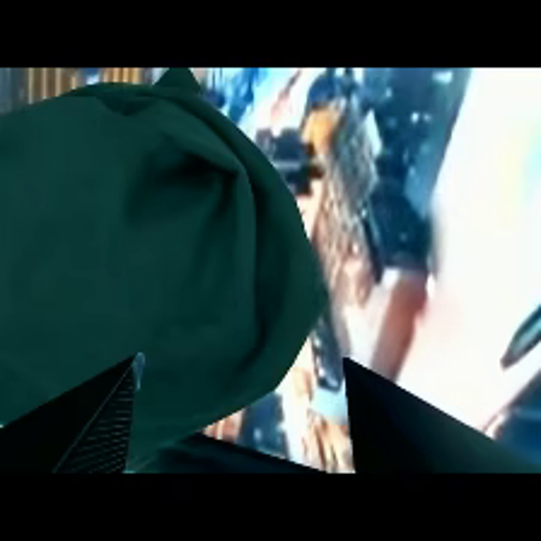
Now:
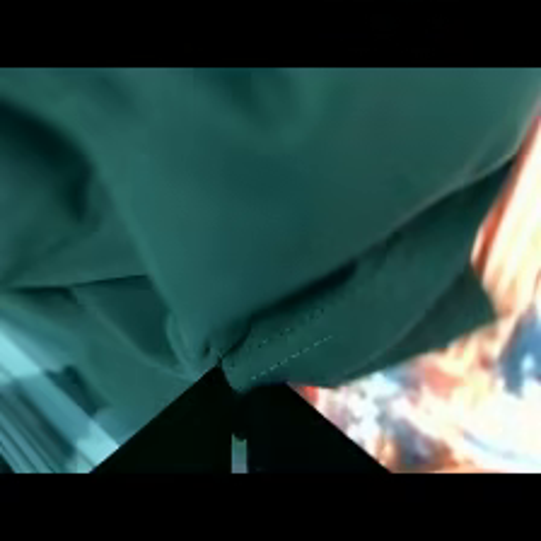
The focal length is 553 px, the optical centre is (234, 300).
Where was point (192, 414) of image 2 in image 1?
on the gripper
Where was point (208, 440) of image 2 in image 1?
on the gripper
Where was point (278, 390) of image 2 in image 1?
on the gripper
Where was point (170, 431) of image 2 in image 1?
on the gripper
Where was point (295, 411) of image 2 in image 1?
on the gripper
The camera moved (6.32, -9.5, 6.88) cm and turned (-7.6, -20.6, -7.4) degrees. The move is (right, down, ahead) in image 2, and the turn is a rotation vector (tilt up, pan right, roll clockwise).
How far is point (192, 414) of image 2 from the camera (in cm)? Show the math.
Match in image 1: it moves with the camera, so can't triangulate
Estimated depth ≈ 14.7 cm
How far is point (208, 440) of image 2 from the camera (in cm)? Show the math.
Match in image 1: it moves with the camera, so can't triangulate
Estimated depth ≈ 13.6 cm
